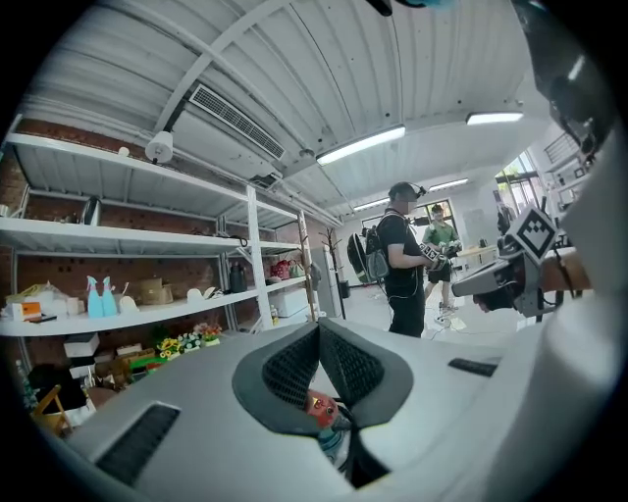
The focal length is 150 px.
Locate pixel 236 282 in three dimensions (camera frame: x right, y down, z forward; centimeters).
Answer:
(-62.3, 24.9, 105.2)

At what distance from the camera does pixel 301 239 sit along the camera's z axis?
1529 millimetres

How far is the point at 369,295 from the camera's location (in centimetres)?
403.5

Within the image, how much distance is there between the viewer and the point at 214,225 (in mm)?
1499

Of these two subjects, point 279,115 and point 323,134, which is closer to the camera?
point 279,115

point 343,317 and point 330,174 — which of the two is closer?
point 343,317

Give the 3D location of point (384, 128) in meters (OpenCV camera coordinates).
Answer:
(0.789, -1.445, 1.366)

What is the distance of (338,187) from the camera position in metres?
3.242

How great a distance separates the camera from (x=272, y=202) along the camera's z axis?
2592mm

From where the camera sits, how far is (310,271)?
4.873ft

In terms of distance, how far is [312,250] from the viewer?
2991 mm

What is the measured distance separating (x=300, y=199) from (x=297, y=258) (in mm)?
1199

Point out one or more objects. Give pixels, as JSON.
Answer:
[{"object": "vacuum cleaner", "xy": [321, 413]}]

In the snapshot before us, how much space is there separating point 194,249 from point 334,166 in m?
2.557

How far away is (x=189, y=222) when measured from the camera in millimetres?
1238

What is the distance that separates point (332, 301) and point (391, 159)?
3.068 m

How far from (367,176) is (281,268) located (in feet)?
9.229

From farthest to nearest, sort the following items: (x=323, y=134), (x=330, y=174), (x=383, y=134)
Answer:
1. (x=330, y=174)
2. (x=323, y=134)
3. (x=383, y=134)
